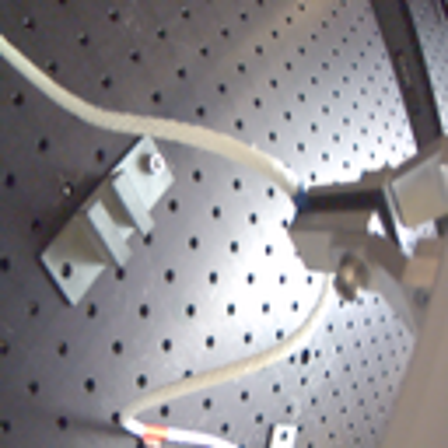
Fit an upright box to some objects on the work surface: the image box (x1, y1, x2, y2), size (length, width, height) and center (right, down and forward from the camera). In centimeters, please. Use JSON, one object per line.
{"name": "gray metal bracket", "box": [42, 136, 175, 304], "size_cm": [8.8, 3.2, 2.9], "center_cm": [-6.2, -0.3, 20.3]}

